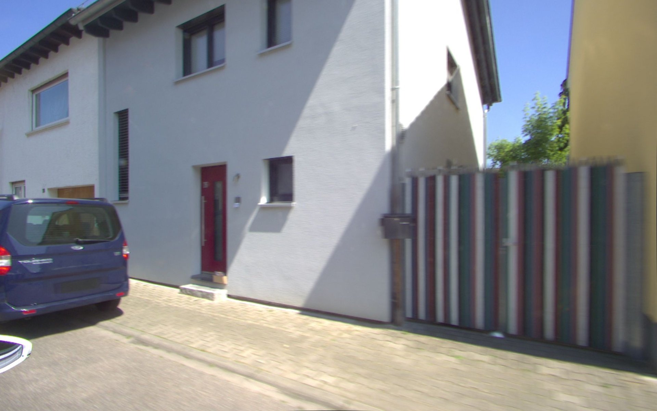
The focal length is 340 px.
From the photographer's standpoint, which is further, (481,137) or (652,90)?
(481,137)

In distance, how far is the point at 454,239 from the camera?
14.0 feet

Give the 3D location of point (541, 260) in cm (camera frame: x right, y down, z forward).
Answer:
(244, 53, 385)

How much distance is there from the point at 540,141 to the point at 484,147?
5.98 feet

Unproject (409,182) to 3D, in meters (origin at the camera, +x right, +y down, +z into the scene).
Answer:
(1.11, -0.38, 4.64)

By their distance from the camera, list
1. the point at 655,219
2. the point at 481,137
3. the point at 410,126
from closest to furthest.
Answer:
1. the point at 655,219
2. the point at 410,126
3. the point at 481,137

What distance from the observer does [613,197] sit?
350 cm

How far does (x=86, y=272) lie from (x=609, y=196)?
6388 mm

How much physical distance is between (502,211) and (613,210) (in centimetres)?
104

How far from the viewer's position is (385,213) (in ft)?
14.9

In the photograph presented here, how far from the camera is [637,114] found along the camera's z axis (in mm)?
3825

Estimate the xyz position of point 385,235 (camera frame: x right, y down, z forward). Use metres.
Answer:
(0.76, 0.31, 4.53)

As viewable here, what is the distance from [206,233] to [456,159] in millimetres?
6070

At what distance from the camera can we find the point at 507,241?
4.04 m

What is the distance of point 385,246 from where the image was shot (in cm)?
450

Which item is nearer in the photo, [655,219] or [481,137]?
[655,219]

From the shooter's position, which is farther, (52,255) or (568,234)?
(52,255)

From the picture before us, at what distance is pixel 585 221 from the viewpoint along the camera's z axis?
3.62 m

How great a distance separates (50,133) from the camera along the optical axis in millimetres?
10142

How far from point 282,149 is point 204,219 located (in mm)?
2349

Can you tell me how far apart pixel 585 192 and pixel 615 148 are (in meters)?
2.07

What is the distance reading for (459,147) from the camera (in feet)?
28.3

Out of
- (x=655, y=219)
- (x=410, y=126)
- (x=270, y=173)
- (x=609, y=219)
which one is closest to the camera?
(x=655, y=219)
